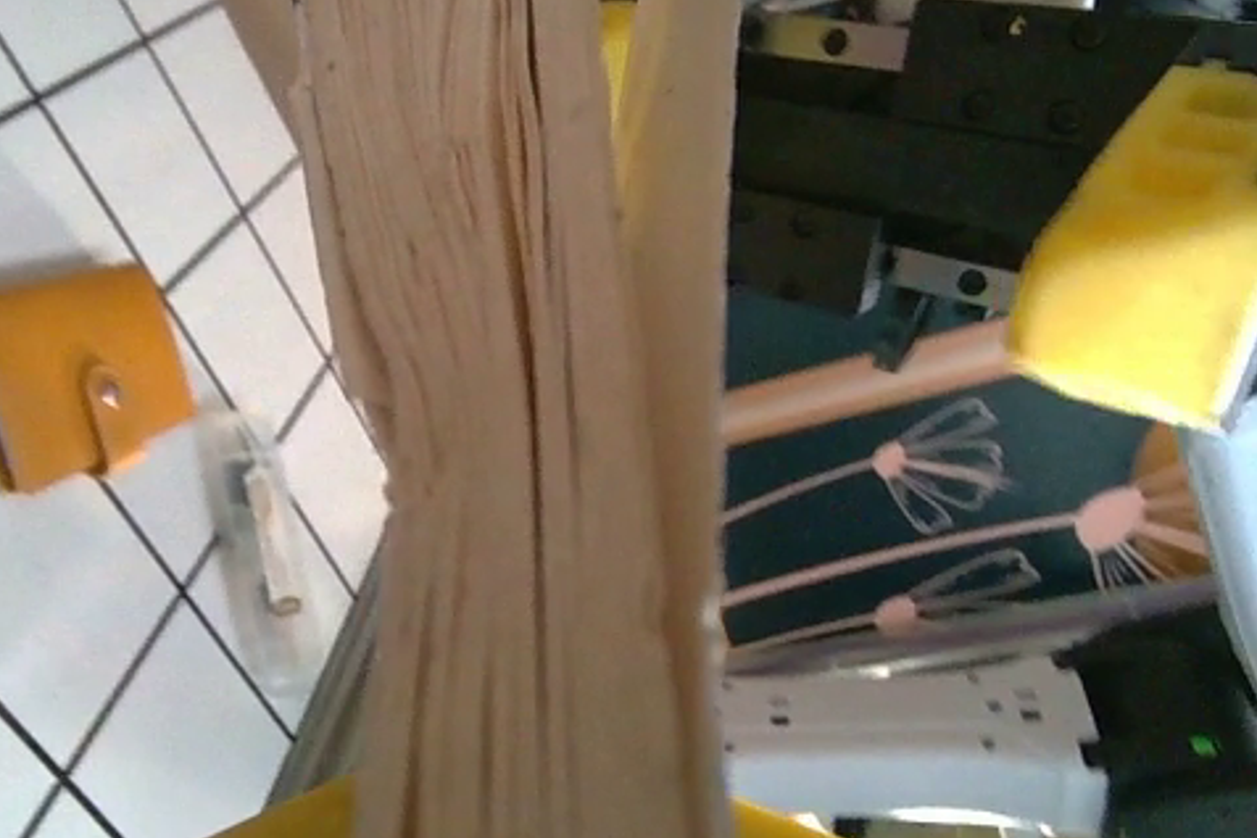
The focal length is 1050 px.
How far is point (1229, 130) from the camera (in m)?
0.151
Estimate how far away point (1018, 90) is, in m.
0.201
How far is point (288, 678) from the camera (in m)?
0.502
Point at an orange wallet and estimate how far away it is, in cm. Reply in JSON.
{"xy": [61, 364], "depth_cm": 40.2}
